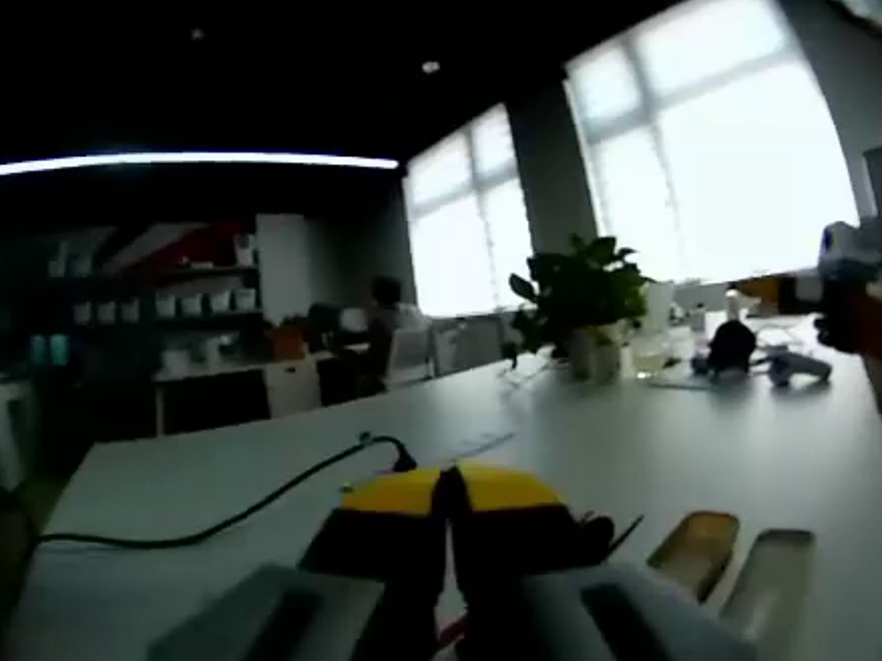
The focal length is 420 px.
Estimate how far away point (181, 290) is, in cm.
405.0
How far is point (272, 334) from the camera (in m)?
2.74
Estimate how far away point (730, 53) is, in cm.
182.5
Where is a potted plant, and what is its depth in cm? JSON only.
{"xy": [585, 296], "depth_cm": 102.3}
